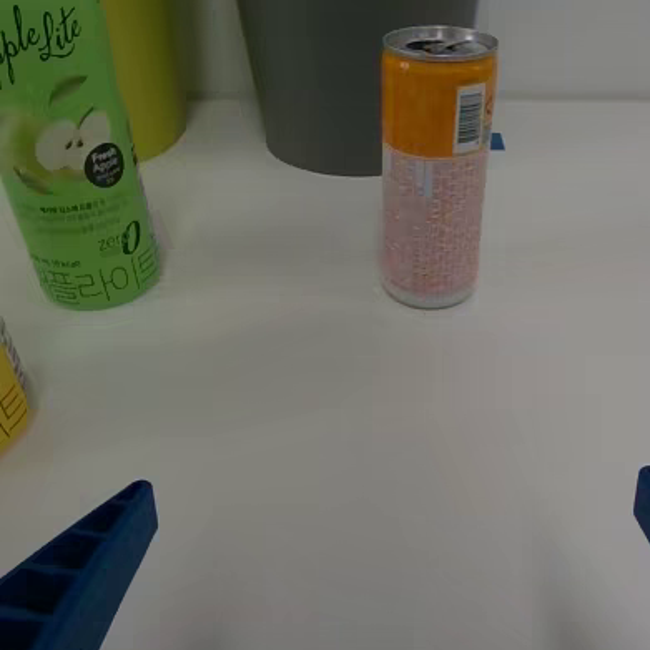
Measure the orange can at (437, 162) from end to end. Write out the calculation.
Physical size ≈ 13.9 cm
Endpoints: (436, 308), (439, 27)
Apparent size = √((439 − 436)² + (308 − 27)²) = 281 px
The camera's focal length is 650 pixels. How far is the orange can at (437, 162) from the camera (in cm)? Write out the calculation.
Distance = focal length × physical size ÷ apparent size = 650 × 13.9 ÷ 281 = 32.2 cm
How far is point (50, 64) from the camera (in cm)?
26.9
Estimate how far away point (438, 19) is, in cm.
43.4
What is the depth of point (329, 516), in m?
0.245
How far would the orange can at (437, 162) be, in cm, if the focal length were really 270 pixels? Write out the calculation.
Distance = focal length × physical size ÷ apparent size = 270 × 13.9 ÷ 281 = 13.4 cm
